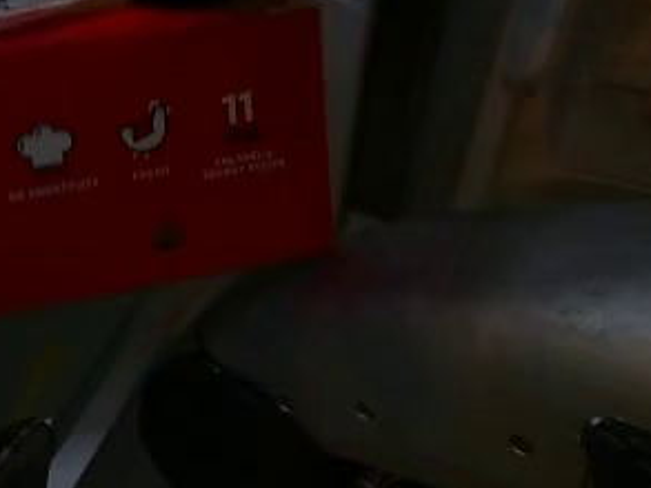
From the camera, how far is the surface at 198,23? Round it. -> about 0.21 m
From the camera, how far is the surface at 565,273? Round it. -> about 0.22 m
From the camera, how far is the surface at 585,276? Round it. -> about 0.22 m
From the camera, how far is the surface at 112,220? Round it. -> about 0.23 m
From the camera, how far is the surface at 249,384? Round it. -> about 0.28 m
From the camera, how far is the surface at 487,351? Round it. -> about 0.22 m
